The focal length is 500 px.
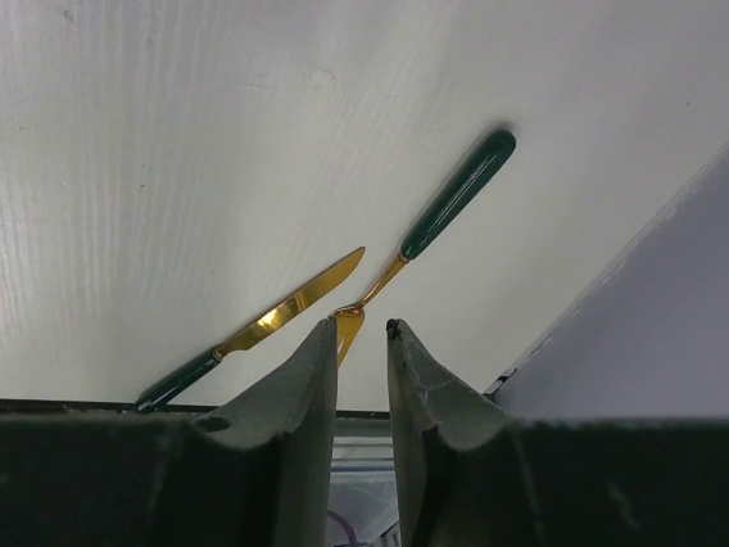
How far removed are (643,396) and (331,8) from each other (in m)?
0.341

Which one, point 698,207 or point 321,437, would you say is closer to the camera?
point 321,437

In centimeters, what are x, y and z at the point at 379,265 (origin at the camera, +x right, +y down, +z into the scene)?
(0.8, -0.5, 28.0)

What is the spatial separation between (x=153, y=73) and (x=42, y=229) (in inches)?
3.75

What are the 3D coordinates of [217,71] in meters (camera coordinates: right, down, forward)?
(-0.055, -0.075, 0.186)

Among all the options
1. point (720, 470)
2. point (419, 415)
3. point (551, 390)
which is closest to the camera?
point (720, 470)

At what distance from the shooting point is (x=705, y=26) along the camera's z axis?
20.5 centimetres

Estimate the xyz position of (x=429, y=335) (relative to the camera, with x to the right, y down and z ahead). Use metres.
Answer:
(0.044, 0.042, 0.341)

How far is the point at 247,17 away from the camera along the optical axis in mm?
173

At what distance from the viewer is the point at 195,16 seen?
0.559 feet

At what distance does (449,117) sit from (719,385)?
256 mm

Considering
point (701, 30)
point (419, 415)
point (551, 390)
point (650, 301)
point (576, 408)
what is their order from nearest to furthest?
point (419, 415), point (701, 30), point (650, 301), point (576, 408), point (551, 390)

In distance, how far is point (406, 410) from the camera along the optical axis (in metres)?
0.088

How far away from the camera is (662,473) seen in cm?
3.2

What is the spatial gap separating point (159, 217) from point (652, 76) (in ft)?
0.758

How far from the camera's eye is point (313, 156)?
0.220 meters

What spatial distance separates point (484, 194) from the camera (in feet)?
0.831

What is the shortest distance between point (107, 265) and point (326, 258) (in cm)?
10.9

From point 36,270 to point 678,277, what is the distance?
1.270ft

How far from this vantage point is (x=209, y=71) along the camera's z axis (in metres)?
0.185

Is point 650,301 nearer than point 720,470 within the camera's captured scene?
No

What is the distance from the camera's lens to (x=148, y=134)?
0.199 m

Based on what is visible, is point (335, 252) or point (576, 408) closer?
point (335, 252)
